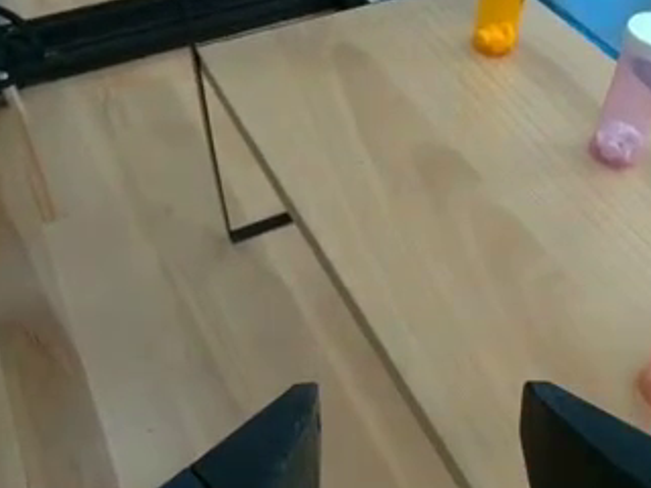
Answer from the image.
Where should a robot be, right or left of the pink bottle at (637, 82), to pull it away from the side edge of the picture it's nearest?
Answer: left
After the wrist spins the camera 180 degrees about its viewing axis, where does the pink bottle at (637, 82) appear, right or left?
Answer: left
